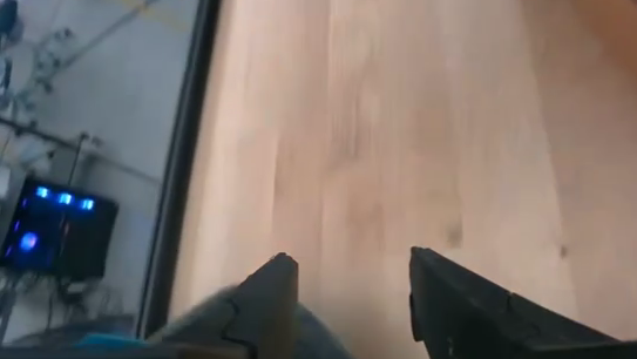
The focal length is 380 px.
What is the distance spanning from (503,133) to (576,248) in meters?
0.07

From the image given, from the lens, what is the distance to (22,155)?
269.5cm

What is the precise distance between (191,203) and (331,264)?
0.17 meters

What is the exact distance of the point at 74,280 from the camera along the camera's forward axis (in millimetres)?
2023

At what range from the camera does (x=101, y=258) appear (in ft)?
6.95

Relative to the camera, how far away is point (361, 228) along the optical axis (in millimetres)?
243

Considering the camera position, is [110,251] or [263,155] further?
[110,251]

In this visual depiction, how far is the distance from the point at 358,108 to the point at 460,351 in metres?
0.22

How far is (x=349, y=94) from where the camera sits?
0.947ft

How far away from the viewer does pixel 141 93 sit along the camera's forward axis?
8.401ft

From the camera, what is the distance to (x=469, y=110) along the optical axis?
0.23 meters

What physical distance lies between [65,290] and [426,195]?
2.54 meters

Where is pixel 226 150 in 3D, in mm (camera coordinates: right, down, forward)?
(-85, -26, 353)

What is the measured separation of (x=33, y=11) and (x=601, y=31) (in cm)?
502.4

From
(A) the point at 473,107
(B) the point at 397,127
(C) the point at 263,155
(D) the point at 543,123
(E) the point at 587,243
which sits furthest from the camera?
(C) the point at 263,155

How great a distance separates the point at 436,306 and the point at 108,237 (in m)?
2.44

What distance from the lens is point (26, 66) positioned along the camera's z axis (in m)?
3.62

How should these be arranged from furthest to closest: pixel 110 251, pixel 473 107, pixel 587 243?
1. pixel 110 251
2. pixel 473 107
3. pixel 587 243

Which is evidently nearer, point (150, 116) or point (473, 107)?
point (473, 107)

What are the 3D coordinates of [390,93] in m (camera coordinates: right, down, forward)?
(0.050, -0.060, 0.267)

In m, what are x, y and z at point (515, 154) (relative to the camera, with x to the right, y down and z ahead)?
(0.105, -0.013, 0.203)

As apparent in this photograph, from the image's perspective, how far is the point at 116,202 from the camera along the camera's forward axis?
7.382 ft
